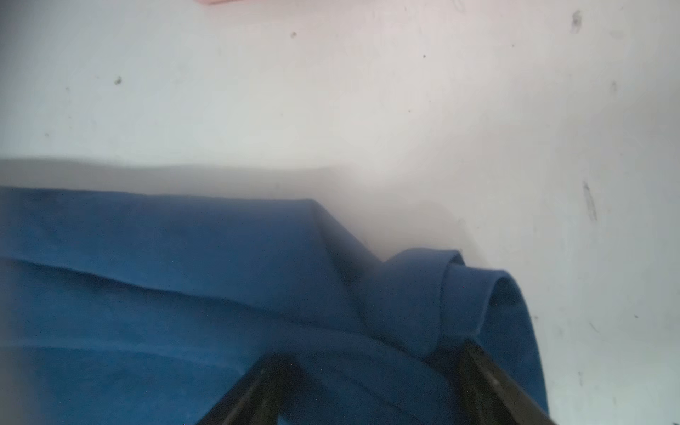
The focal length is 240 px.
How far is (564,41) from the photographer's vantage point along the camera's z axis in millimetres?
110

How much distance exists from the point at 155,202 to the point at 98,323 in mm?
48

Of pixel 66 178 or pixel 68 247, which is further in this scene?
pixel 66 178

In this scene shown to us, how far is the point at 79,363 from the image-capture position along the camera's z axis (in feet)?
0.322

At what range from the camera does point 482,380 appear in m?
0.073

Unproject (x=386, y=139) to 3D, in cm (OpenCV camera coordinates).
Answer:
(1.9, -3.4, 11.1)

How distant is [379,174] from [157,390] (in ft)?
0.415

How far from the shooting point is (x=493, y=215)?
106 mm

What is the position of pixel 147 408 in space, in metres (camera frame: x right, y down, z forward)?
(-0.082, 0.074, 0.098)

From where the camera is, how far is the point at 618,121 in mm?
107

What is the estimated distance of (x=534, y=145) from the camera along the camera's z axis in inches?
4.24

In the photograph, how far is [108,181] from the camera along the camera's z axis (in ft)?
0.380

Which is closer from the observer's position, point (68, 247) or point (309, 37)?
point (68, 247)

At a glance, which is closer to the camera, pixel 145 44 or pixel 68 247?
pixel 68 247

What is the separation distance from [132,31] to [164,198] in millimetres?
90

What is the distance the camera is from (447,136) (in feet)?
0.359

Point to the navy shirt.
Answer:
(183, 275)

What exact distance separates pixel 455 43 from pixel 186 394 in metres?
0.186
